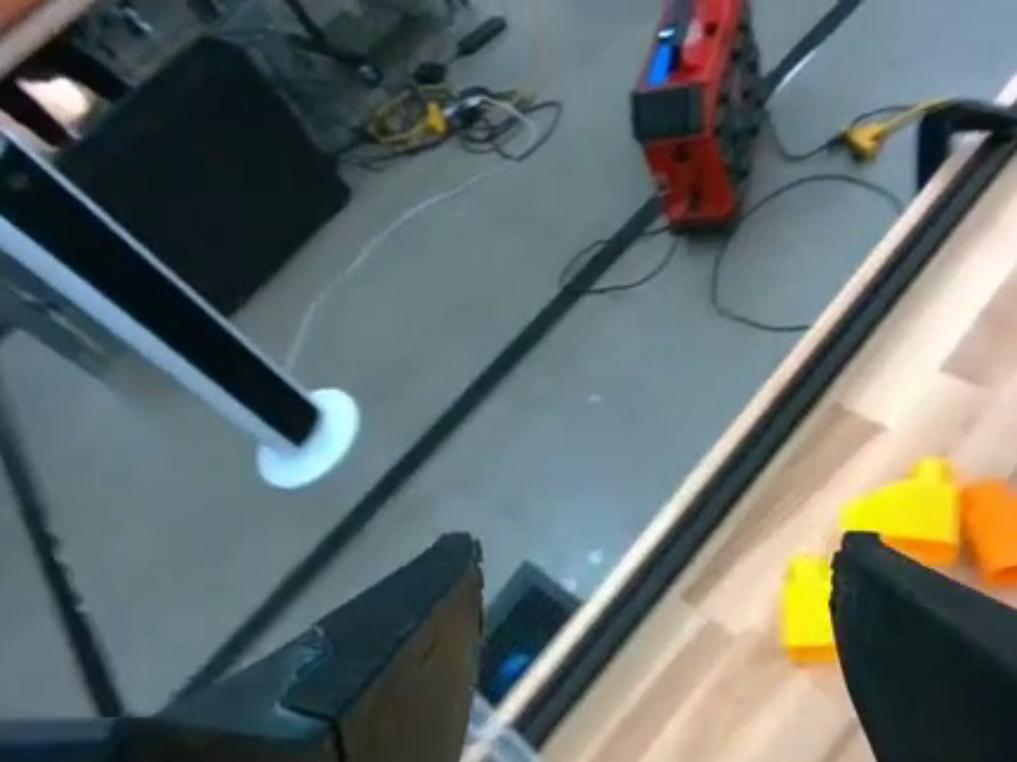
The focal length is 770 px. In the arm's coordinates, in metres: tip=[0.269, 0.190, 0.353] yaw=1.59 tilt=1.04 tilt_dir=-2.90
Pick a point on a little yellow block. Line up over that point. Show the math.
Little yellow block: at (904, 510)
Going straight down, the gripper lands: below the picture
Offset right in the picture ~ 0.063 m
Offset up in the picture ~ 0.178 m
Picture right, in the arm's axes = (cos(yaw), sin(yaw)) = (cos(1.59), sin(1.59)) = (-0.019, 1.000)
Picture up, in the arm's axes = (-sin(yaw), cos(yaw)) = (-1.000, -0.019)
Move = offset right * picture right + offset up * picture up = 0.063 * (-0.019, 1.000) + 0.178 * (-1.000, -0.019) = (-0.179, 0.060) m
Target = tip + move = (0.269, 0.190) + (-0.179, 0.060) = (0.090, 0.250) m
Distance to move = sqrt((-0.179)**2 + 0.060**2) = 0.189 m
Lined up to begin with (within 0.02 m)? 0.189 >= 0.02, so no
